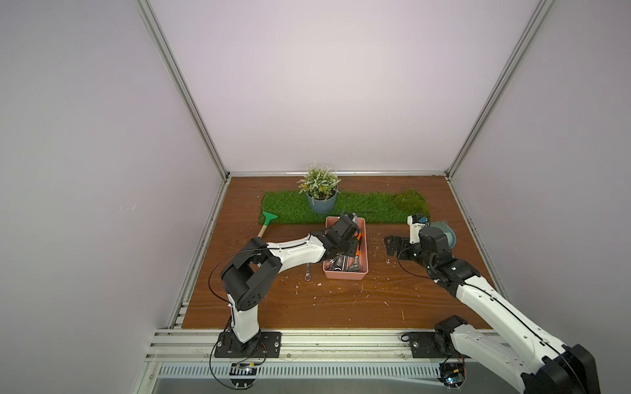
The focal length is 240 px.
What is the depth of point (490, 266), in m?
0.965
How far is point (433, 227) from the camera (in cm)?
64.6
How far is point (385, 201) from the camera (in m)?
1.099
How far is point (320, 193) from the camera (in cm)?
98.6
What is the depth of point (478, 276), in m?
0.547
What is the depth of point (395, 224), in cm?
104.0
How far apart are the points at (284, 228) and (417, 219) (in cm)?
55.9
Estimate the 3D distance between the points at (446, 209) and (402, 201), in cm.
21.8
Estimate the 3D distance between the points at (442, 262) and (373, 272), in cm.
33.8
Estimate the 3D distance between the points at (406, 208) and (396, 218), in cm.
6.6
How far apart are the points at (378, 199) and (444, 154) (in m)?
0.405
